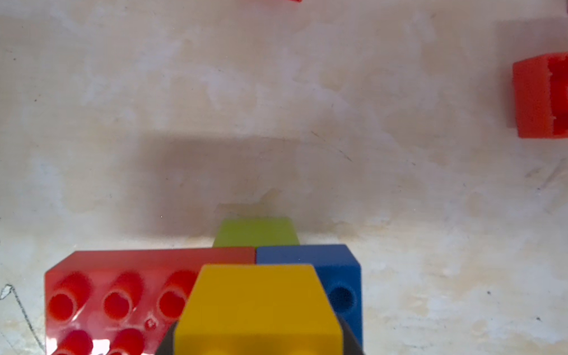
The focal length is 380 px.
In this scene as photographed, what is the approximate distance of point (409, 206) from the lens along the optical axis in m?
0.180

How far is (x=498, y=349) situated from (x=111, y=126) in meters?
0.201

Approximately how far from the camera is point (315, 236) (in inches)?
7.01

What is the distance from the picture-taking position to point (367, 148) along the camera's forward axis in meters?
0.175

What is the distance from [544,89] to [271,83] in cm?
11.1

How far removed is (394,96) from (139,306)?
0.131m

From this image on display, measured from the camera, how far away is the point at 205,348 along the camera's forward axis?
0.075m

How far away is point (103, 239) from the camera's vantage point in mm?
172

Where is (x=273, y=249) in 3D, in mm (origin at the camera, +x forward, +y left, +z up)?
(132, 4, -22)

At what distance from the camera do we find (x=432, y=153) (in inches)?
7.00

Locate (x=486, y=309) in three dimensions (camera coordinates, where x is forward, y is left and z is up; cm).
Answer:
(18.7, -9.1, -5.4)

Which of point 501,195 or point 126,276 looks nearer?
point 126,276

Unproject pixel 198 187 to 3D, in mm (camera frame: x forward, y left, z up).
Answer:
(172, 40, -3)

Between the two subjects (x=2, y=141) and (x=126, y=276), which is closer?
(x=126, y=276)

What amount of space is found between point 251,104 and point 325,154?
4.0 cm

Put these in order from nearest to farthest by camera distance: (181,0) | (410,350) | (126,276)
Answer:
(126,276) → (181,0) → (410,350)

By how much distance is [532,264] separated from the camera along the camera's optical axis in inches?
7.32

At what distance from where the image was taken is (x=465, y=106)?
176 mm

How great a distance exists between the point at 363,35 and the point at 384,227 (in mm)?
82

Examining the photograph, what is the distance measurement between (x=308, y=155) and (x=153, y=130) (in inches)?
2.82

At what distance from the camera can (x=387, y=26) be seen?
6.70 inches

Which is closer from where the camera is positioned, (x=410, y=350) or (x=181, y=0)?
(x=181, y=0)

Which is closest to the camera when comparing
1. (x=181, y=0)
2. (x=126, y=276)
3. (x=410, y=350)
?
(x=126, y=276)
